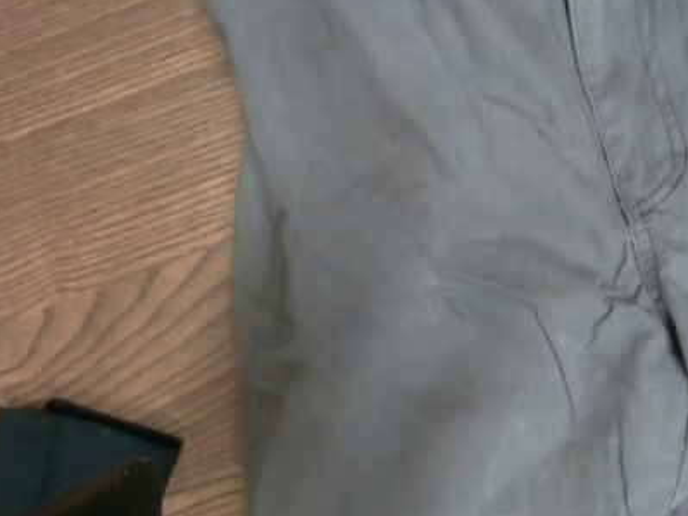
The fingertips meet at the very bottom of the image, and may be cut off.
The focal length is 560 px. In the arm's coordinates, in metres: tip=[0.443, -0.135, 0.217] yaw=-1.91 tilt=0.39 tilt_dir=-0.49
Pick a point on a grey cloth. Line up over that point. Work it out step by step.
Grey cloth: at (609, 199)
Going straight down, the gripper lands at: (403, 326)
Error right in the picture ≈ 0.116 m
Error up in the picture ≈ 0.074 m
Picture right, in the arm's axes = (cos(yaw), sin(yaw)) = (cos(-1.91), sin(-1.91)) = (-0.333, -0.943)
Picture up, in the arm's axes = (-sin(yaw), cos(yaw)) = (0.943, -0.333)
Move = error right × picture right + error up × picture up = 0.116 × (-0.333, -0.943) + 0.074 × (0.943, -0.333) = (0.031, -0.134) m
Goal = tip + move = (0.443, -0.135) + (0.031, -0.134) = (0.474, -0.269) m
Length of the move = √(0.031² + (-0.134)²) = 0.138 m
Lined up before the move (within 0.02 m)? 0.138 ≥ 0.02, so no
